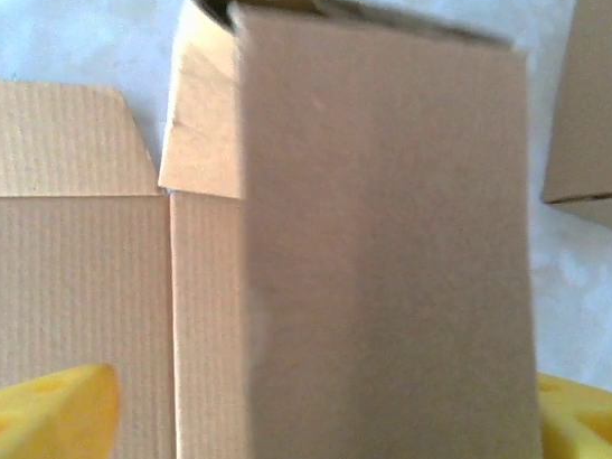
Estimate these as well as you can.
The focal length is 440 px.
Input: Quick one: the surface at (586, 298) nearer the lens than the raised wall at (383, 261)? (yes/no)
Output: no
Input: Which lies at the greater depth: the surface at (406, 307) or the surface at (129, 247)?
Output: the surface at (129, 247)
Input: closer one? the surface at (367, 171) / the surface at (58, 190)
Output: the surface at (367, 171)
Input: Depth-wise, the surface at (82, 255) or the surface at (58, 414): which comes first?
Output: the surface at (58, 414)
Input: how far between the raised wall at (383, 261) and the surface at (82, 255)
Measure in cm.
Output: 17.3 centimetres
